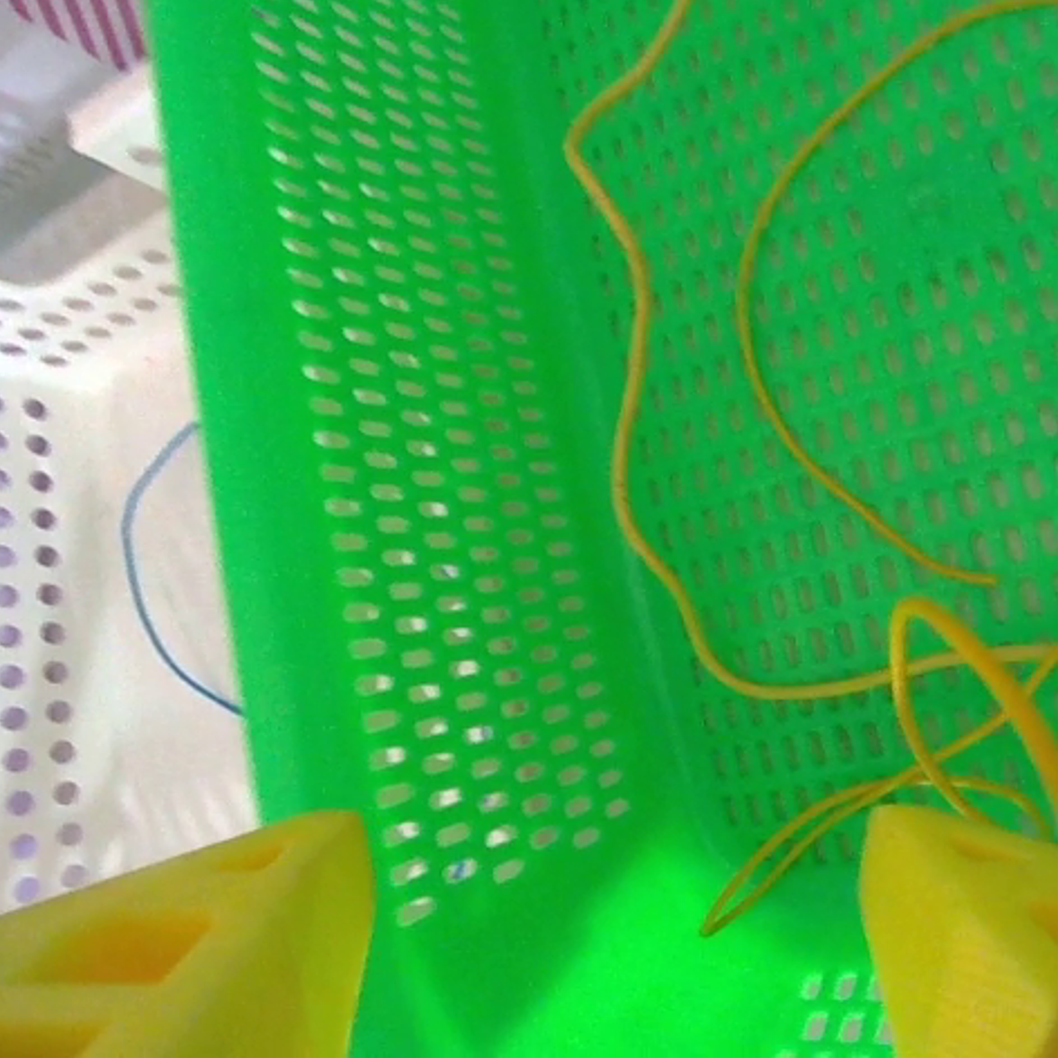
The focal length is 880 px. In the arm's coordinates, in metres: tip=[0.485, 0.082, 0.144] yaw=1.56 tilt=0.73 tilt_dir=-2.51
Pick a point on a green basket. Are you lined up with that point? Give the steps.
Green basket: pixel (1021, 267)
Where the gripper would land if it went straight down: (867, 727)
Offset right in the picture ≈ 0.037 m
Offset up in the picture ≈ 0.098 m
Picture right, in the arm's axes = (cos(yaw), sin(yaw)) = (cos(1.56), sin(1.56)) = (0.011, 1.000)
Picture up, in the arm's axes = (-sin(yaw), cos(yaw)) = (-1.000, 0.011)
Move = offset right · picture right + offset up · picture up = 0.037 · (0.011, 1.000) + 0.098 · (-1.000, 0.011) = (-0.098, 0.038) m
Goal = tip + move = (0.485, 0.082) + (-0.098, 0.038) = (0.387, 0.120) m
Distance to move = √((-0.098)² + 0.038²) = 0.105 m
Lined up (within 0.02 m)? 0.105 ≥ 0.02, so no
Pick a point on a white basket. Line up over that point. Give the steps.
White basket: pixel (59, 765)
Where the gripper would land if it went straight down: (867, 727)
Offset right in the picture ≈ -0.292 m
Offset up in the picture ≈ -0.027 m
Picture right, in the arm's axes = (cos(yaw), sin(yaw)) = (cos(1.56), sin(1.56)) = (0.011, 1.000)
Picture up, in the arm's axes = (-sin(yaw), cos(yaw)) = (-1.000, 0.011)
Move = offset right · picture right + offset up · picture up = -0.292 · (0.011, 1.000) + (-0.027) · (-1.000, 0.011) = (0.024, -0.292) m
Goal = tip + move = (0.485, 0.082) + (0.024, -0.292) = (0.509, -0.210) m
Distance to move = √(0.024² + (-0.292)²) = 0.293 m
Lined up before the move (within 0.02 m)? 0.293 ≥ 0.02, so no
